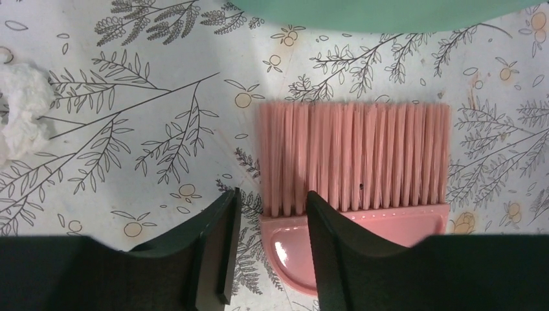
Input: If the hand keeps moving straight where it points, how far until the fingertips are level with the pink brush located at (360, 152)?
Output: That'd be 0.024 meters.
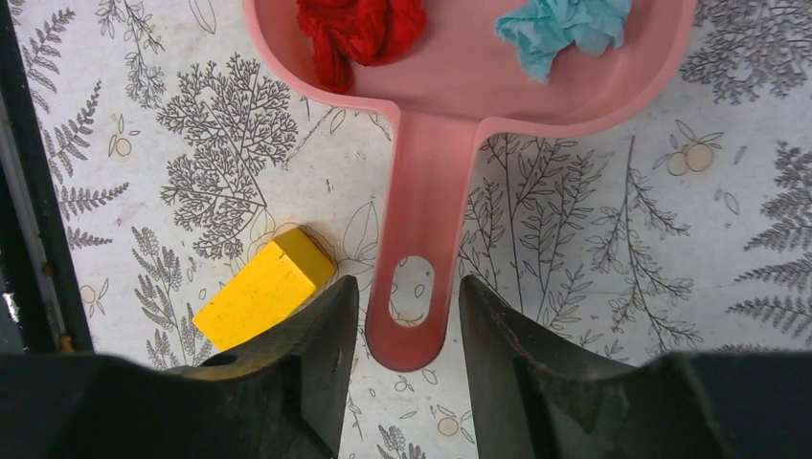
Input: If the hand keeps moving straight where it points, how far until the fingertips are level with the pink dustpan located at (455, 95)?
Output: That'd be 0.060 meters.
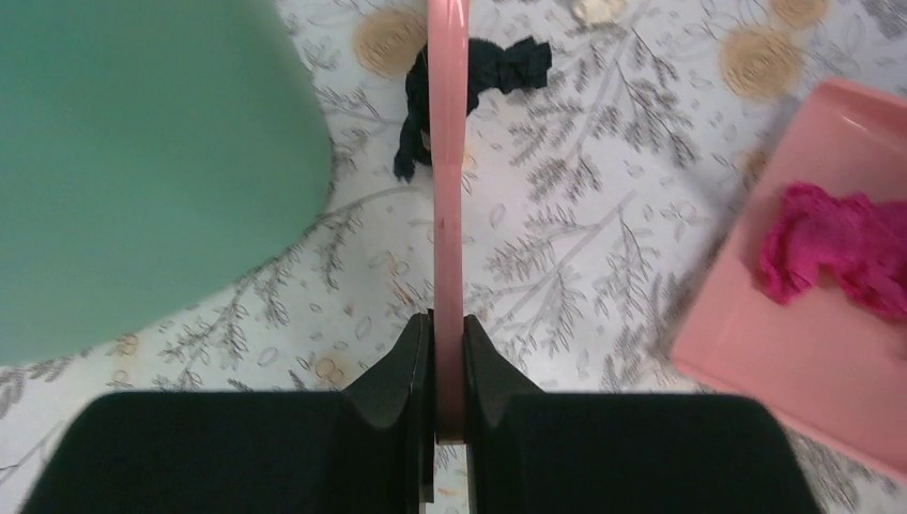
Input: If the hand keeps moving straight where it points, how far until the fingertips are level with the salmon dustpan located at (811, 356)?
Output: That'd be 0.015 meters.
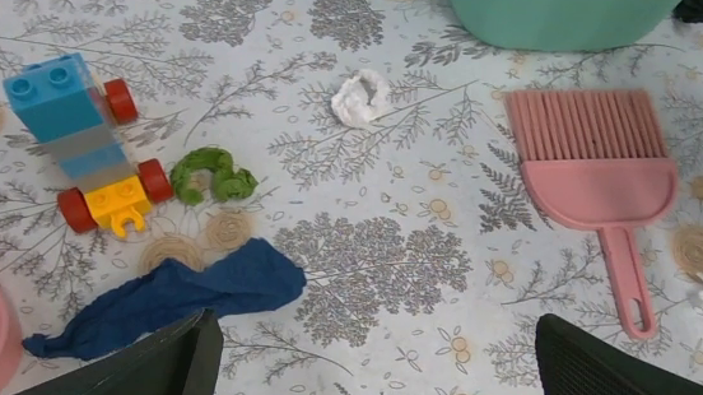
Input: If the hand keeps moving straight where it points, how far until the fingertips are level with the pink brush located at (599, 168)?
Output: That'd be 0.223 meters.
